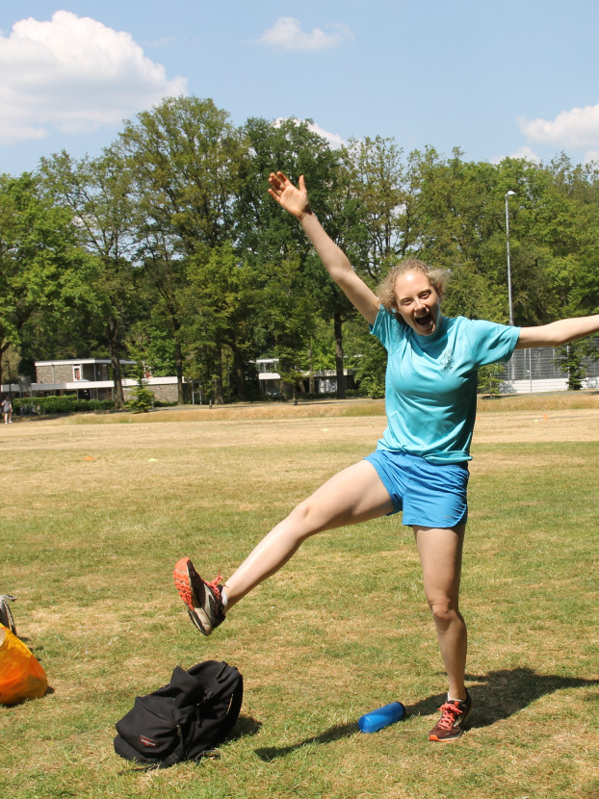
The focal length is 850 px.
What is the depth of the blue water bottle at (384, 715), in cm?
455.1
